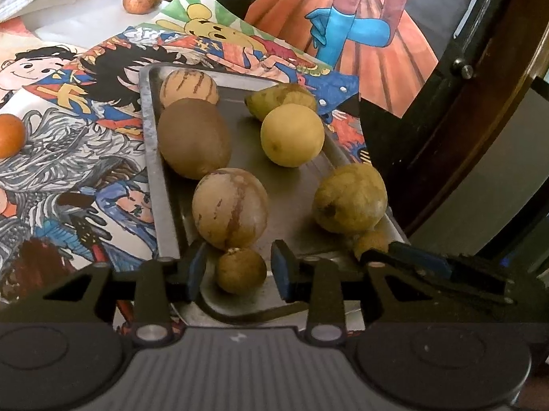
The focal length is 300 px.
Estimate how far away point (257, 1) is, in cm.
74.0
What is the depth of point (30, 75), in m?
0.241
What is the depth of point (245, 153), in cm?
26.3
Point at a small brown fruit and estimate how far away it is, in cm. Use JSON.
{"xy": [240, 270], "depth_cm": 14.1}
